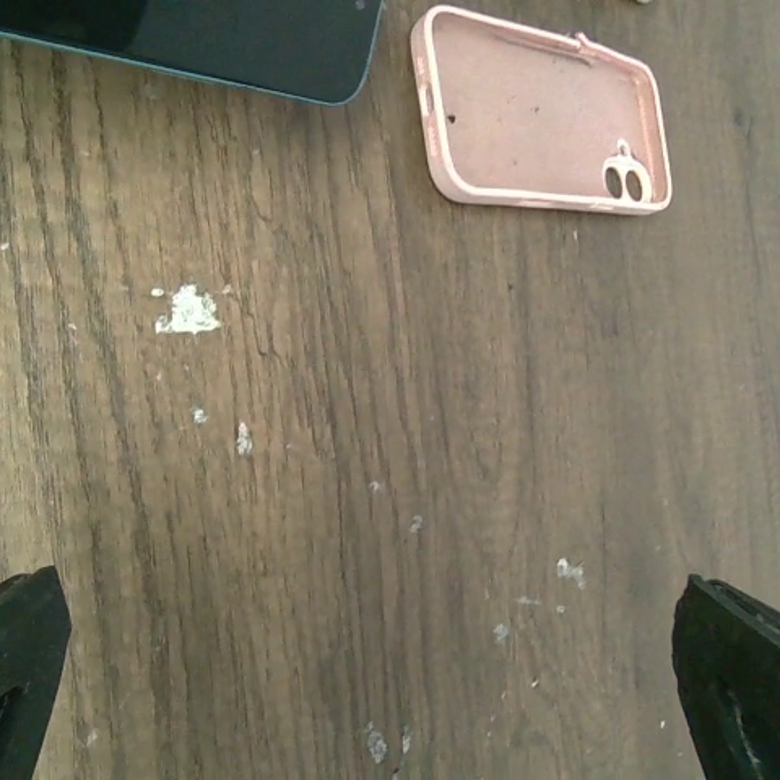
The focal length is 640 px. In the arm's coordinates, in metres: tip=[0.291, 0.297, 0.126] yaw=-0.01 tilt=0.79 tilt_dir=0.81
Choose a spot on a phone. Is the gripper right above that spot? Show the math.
Phone: at (303, 49)
Where the gripper would land: (162, 540)
Gap right in the picture ≈ 0.024 m
Gap up in the picture ≈ 0.141 m
Picture right, in the arm's axes = (cos(yaw), sin(yaw)) = (cos(-0.01), sin(-0.01)) = (1.000, -0.010)
Picture up, in the arm's axes = (-sin(yaw), cos(yaw)) = (0.010, 1.000)
Move = gap right × picture right + gap up × picture up = 0.024 × (1.000, -0.010) + 0.141 × (0.010, 1.000) = (0.025, 0.141) m
Target = tip + move = (0.291, 0.297) + (0.025, 0.141) = (0.316, 0.438) m
Length of the move = √(0.025² + 0.141²) = 0.143 m
Lined up (within 0.02 m)? 0.143 ≥ 0.02, so no
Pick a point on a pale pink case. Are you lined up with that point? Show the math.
Pale pink case: at (541, 121)
Where the gripper would land: (162, 540)
Gap right in the picture ≈ 0.157 m
Gap up in the picture ≈ 0.174 m
Picture right, in the arm's axes = (cos(yaw), sin(yaw)) = (cos(-0.01), sin(-0.01)) = (1.000, -0.010)
Picture up, in the arm's axes = (-sin(yaw), cos(yaw)) = (0.010, 1.000)
Move = gap right × picture right + gap up × picture up = 0.157 × (1.000, -0.010) + 0.174 × (0.010, 1.000) = (0.159, 0.172) m
Target = tip + move = (0.291, 0.297) + (0.159, 0.172) = (0.450, 0.469) m
Length of the move = √(0.159² + 0.172²) = 0.234 m
Lined up (within 0.02 m)? 0.234 ≥ 0.02, so no
